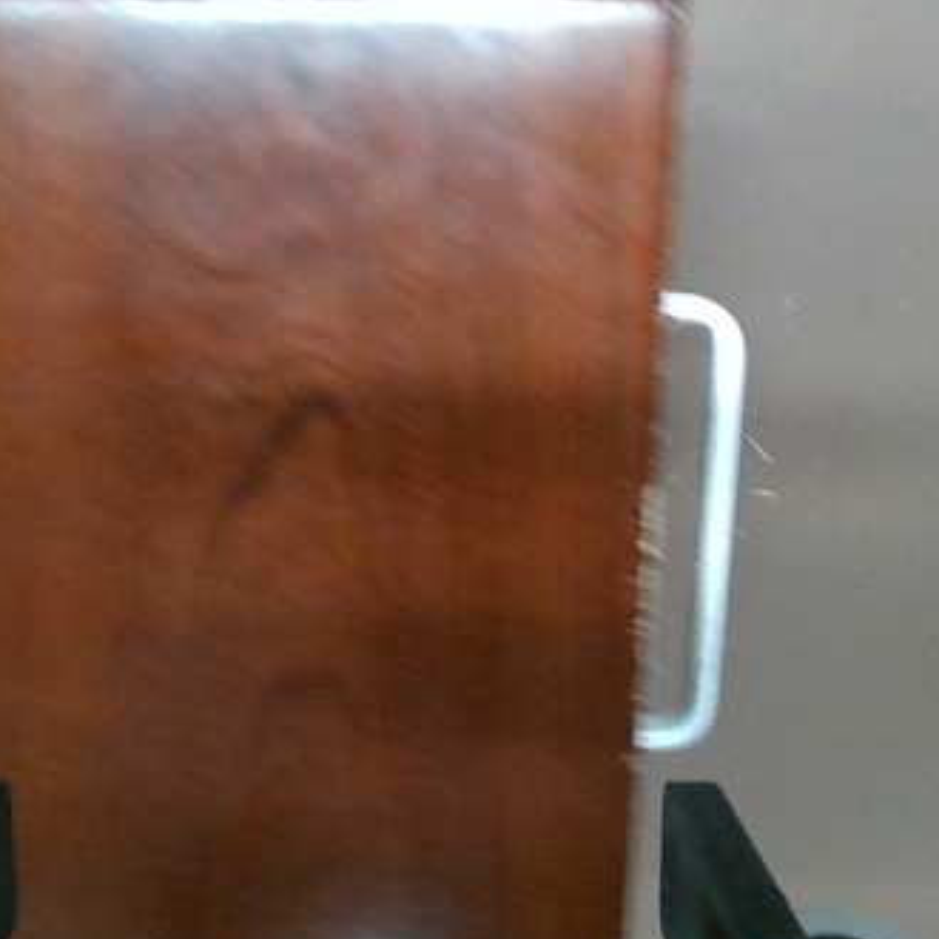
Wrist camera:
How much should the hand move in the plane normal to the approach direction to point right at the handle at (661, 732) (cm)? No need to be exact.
right: 14 centimeters / down: 14 centimeters
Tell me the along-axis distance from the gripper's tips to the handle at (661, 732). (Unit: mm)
approximately 388 millimeters
